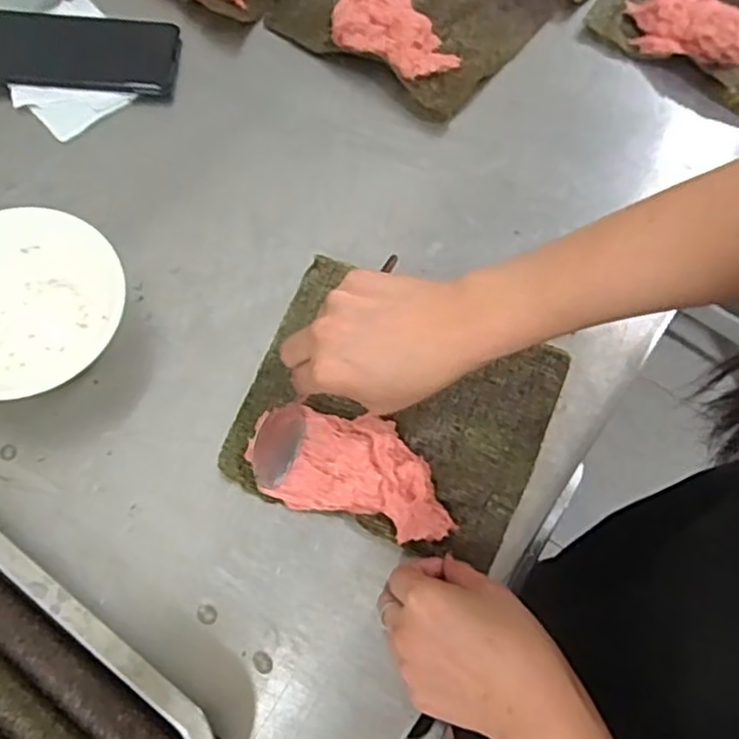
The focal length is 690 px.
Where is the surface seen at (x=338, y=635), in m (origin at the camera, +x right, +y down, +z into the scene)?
(-0.019, 0.164, 0.419)

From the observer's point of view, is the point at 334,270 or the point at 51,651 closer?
the point at 51,651

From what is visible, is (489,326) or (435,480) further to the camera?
(435,480)

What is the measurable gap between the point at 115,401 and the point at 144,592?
135 mm

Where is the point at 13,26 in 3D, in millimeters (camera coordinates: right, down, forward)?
(-304, -291, 587)

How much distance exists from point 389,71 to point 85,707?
1.746ft

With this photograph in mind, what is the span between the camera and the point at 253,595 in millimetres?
426

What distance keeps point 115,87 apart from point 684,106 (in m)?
0.479

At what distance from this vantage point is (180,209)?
548 millimetres

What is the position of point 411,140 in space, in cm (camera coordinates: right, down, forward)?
(3.3, -18.9, 59.2)

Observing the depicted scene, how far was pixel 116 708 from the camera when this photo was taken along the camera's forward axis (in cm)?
37.3

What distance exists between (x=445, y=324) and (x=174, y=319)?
232 millimetres

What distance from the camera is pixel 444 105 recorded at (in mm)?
600

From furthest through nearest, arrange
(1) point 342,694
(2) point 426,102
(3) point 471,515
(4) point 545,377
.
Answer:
(2) point 426,102 > (4) point 545,377 > (3) point 471,515 > (1) point 342,694

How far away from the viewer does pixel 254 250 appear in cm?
53.8

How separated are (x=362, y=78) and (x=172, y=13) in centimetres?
18.3

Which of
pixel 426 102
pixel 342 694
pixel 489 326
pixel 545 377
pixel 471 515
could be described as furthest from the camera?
pixel 426 102

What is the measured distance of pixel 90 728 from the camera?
0.365 metres

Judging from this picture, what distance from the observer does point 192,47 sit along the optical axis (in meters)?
0.613

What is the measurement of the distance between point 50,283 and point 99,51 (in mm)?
230

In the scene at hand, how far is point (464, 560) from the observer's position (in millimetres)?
440

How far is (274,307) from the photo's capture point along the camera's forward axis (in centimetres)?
51.6

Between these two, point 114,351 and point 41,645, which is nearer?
point 41,645
